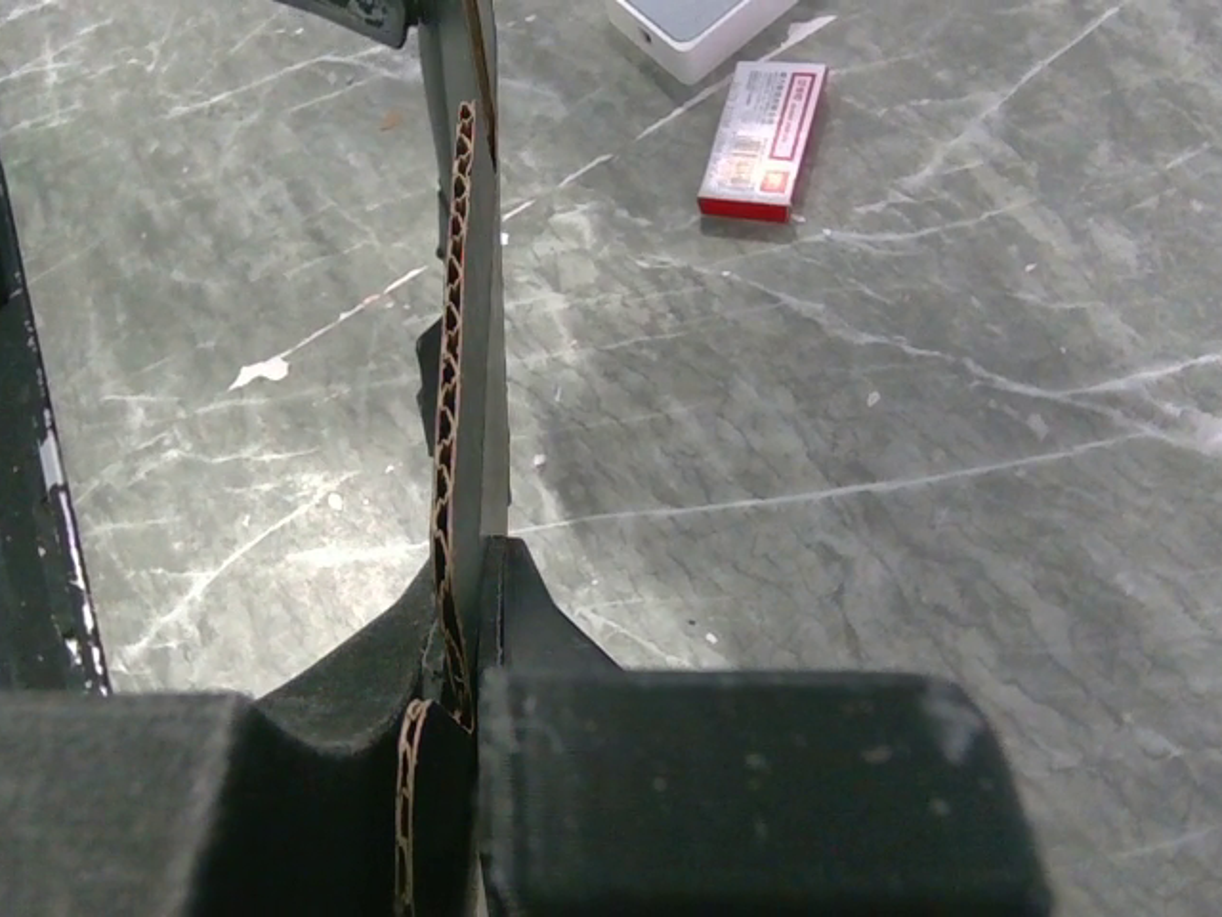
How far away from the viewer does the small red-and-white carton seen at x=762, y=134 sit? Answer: 13in
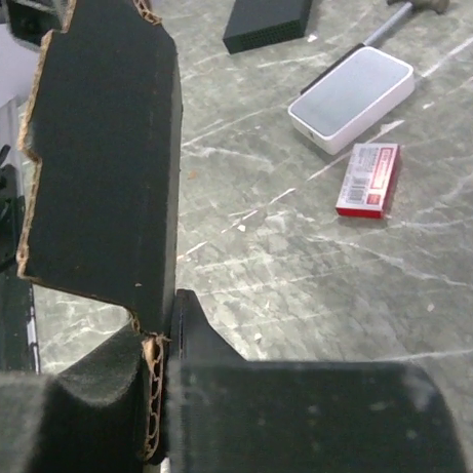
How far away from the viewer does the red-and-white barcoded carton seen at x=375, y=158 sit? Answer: 15in
